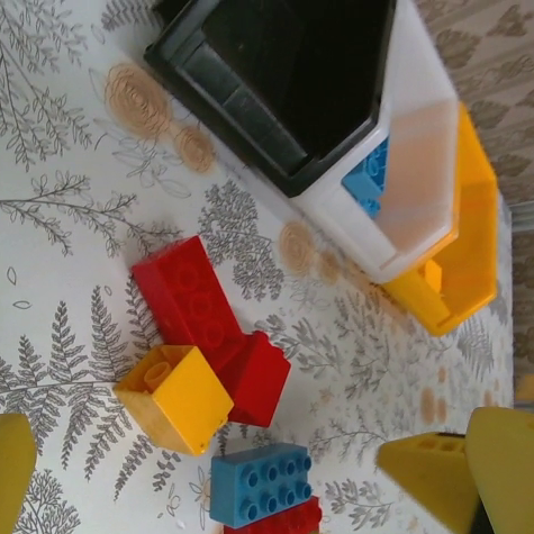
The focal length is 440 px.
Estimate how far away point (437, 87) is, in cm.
36.7
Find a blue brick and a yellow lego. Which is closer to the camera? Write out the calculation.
Blue brick: at (261, 482), depth ≈ 23.5 cm
Yellow lego: at (173, 392), depth ≈ 18.7 cm
Comparison: 18.7 < 23.5
Closer to the camera: yellow lego
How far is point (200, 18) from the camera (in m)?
0.195
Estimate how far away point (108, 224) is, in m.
0.208
